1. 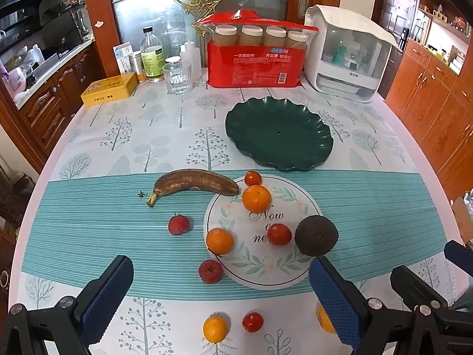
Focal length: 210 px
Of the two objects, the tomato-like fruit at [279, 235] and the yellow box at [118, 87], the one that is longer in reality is the yellow box.
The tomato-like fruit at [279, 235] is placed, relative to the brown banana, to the right in this shot.
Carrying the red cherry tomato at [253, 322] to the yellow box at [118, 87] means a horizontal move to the left in the frame.
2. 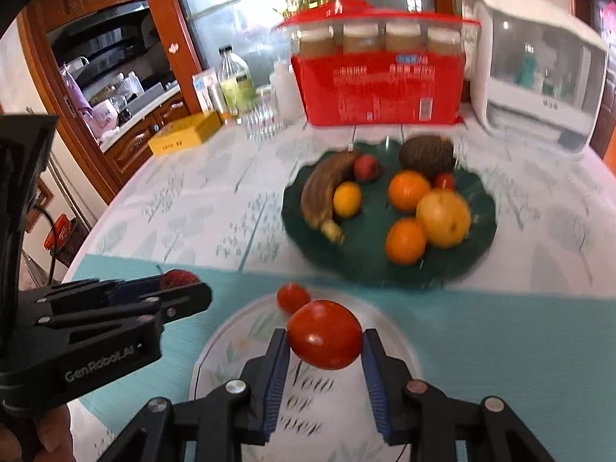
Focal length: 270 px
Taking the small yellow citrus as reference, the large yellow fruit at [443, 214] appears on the right side in the photo.
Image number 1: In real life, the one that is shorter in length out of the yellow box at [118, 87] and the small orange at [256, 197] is the small orange.
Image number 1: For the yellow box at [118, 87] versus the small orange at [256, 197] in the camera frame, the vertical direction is up.
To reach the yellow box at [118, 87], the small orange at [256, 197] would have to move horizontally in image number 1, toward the left.
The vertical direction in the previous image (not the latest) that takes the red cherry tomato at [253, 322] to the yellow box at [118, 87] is up.
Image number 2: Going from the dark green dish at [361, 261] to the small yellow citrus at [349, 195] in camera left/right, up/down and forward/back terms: 0.9 centimeters left, 7.1 centimeters up and 2.4 centimeters forward.
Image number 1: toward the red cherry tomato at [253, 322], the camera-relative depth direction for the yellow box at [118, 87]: closer
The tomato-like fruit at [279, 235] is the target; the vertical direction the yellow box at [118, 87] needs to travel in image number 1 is down.
